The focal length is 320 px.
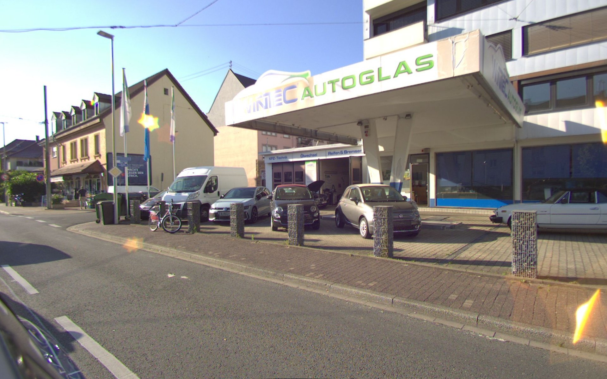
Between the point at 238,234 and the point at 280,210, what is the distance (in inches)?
66.2

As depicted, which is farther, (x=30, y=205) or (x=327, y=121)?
(x=30, y=205)

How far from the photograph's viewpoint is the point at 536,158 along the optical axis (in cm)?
1379

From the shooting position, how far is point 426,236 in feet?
29.6

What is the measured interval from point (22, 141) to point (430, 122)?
79746 mm

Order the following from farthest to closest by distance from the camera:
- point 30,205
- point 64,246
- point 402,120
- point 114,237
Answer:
point 30,205 > point 402,120 > point 114,237 > point 64,246

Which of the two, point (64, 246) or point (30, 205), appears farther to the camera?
point (30, 205)

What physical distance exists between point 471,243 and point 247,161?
36.6 m

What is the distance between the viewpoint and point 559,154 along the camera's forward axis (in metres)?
13.3

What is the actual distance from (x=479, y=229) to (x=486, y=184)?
615cm

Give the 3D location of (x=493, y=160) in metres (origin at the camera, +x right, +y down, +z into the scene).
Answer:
(9.14, -1.29, 14.81)

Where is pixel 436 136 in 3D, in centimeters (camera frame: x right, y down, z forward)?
(683, -251, 1571)

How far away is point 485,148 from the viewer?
1492 centimetres

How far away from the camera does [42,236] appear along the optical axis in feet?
37.8

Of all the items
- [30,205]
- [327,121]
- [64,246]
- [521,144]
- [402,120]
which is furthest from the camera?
[30,205]

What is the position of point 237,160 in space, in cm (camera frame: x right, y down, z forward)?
(-844, -378, 4358)

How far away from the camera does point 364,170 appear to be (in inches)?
782

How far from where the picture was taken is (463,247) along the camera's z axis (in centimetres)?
716

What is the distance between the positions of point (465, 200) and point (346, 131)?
6.76 meters

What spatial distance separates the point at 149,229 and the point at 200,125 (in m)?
25.3

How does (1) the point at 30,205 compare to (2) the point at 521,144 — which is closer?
(2) the point at 521,144

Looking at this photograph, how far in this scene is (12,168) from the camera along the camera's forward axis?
57053 millimetres

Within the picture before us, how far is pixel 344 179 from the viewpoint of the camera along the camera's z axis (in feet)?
83.6
